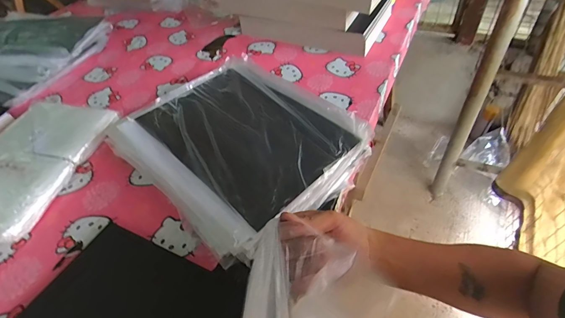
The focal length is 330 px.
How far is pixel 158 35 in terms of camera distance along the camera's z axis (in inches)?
41.99

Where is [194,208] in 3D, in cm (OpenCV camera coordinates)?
(-13.8, 7.7, 51.9)

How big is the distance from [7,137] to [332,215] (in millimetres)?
741

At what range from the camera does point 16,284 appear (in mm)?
512

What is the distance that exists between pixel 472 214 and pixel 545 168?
1.203 feet

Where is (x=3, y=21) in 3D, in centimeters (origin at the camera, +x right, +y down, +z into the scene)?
(-93.4, -45.9, 111.4)

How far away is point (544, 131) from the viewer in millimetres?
1370

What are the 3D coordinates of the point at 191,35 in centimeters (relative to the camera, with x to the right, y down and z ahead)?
(-28.5, -38.7, 104.2)

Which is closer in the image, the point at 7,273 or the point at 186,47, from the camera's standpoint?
the point at 7,273

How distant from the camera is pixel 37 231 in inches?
22.62

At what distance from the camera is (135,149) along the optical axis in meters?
0.62

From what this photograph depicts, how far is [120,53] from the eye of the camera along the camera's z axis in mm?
1001

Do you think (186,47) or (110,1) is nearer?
(186,47)

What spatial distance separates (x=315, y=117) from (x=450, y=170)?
1.29 m

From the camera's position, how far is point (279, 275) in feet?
0.95

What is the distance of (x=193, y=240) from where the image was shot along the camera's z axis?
532 millimetres

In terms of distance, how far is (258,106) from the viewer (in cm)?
66.2

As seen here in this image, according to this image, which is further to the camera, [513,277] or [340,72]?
[340,72]

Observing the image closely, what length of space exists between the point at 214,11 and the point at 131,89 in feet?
1.47

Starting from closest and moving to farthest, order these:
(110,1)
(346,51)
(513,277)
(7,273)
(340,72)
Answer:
(513,277) → (7,273) → (340,72) → (346,51) → (110,1)

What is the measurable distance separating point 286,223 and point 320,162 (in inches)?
9.97

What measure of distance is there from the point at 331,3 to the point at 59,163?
2.347 ft

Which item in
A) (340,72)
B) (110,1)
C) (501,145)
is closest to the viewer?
(340,72)
